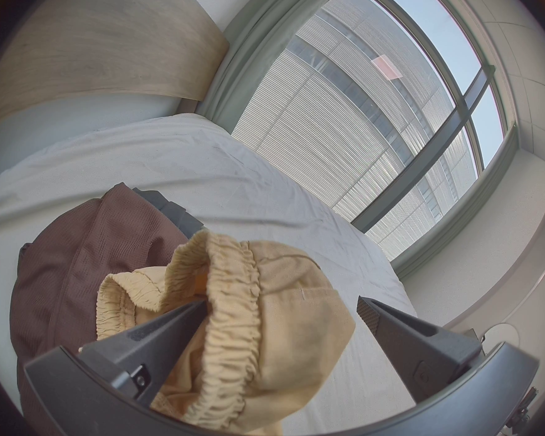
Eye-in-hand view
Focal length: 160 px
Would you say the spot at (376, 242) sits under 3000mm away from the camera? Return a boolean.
True
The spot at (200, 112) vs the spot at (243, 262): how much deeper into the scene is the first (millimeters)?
About 775mm
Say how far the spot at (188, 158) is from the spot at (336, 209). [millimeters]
About 1282mm
